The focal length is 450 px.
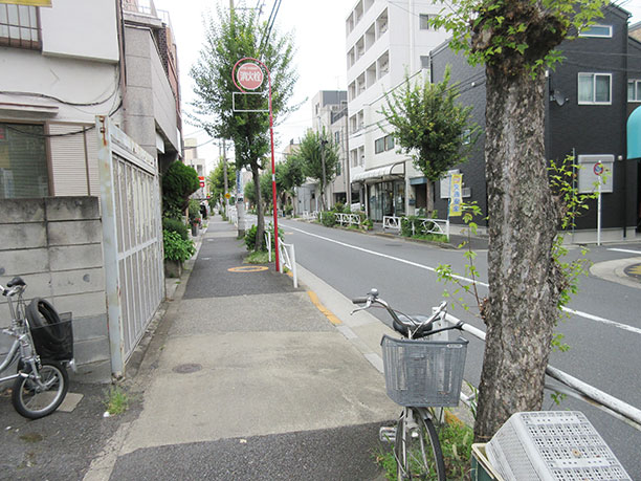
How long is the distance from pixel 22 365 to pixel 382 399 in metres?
3.14

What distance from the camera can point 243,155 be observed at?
13930 millimetres

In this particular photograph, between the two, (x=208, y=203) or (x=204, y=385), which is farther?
(x=208, y=203)

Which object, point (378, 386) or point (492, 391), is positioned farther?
point (378, 386)

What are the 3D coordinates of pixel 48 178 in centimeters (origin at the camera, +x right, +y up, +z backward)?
(-430, 98, -708)

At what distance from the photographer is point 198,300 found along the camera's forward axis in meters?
8.48

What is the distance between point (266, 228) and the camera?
16.2m

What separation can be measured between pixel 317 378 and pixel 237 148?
10471 millimetres

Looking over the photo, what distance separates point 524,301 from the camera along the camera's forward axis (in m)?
2.34

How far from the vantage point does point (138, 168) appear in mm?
6141

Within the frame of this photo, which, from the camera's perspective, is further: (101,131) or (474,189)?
(474,189)

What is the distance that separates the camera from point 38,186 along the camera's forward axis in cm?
709

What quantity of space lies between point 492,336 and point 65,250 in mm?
3823

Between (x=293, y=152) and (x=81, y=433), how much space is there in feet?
159

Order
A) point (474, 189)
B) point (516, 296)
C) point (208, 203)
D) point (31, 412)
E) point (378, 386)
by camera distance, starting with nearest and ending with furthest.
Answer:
point (516, 296) → point (31, 412) → point (378, 386) → point (474, 189) → point (208, 203)

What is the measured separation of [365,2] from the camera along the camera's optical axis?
34.4 metres

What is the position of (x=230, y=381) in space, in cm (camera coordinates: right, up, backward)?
(-91, -143, -453)

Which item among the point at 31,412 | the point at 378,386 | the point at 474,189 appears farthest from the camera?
the point at 474,189

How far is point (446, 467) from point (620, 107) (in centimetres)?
2084

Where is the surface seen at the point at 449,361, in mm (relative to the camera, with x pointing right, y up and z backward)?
(683, -636, -2363)

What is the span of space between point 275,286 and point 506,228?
25.1 feet

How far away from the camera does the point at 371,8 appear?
107 ft

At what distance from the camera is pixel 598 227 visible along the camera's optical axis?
17016mm
